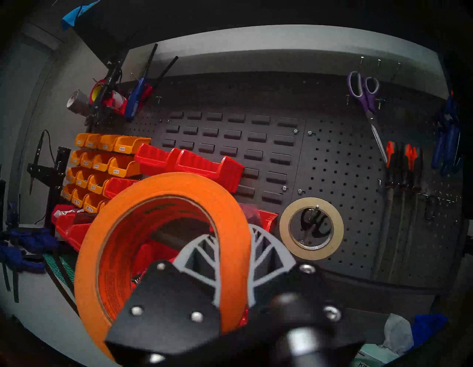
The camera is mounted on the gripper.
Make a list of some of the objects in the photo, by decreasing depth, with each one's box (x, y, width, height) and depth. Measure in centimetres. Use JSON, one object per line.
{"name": "orange plastic bin", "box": [75, 168, 19, 21], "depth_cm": 64.0}
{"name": "orange plastic bin", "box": [80, 151, 19, 18], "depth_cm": 63.9}
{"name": "orange plastic bin", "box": [87, 171, 23, 24], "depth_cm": 60.7}
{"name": "gray tape roll", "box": [67, 90, 22, 27], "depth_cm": 60.7}
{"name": "orange plastic bin", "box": [113, 136, 38, 18], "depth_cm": 58.7}
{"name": "orange plastic bin", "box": [97, 135, 25, 16], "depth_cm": 58.5}
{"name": "orange plastic bin", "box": [108, 155, 32, 23], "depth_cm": 58.5}
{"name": "red plastic bin", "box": [55, 213, 21, 29], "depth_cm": 48.8}
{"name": "red plastic bin", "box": [102, 177, 36, 22], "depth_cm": 45.3}
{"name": "red plastic bin", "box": [66, 223, 25, 29], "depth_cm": 45.1}
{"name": "red plastic bin", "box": [134, 144, 47, 32], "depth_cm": 39.2}
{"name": "red plastic bin", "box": [175, 150, 69, 43], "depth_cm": 38.0}
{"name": "purple scissors", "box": [347, 71, 40, 92], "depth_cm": 33.1}
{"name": "beige masking tape roll", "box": [279, 197, 65, 63], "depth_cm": 29.6}

